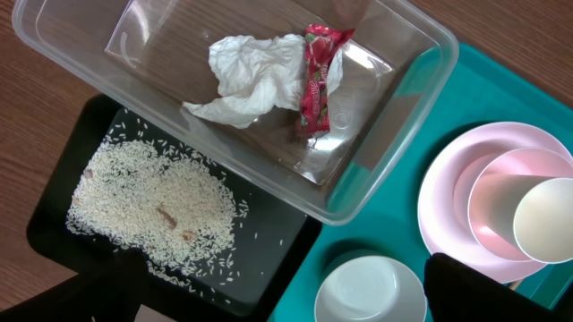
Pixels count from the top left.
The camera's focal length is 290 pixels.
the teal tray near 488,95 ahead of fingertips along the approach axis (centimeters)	26.0
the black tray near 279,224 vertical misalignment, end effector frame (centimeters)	14.4 down
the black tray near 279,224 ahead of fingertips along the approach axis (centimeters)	20.5
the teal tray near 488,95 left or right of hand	right
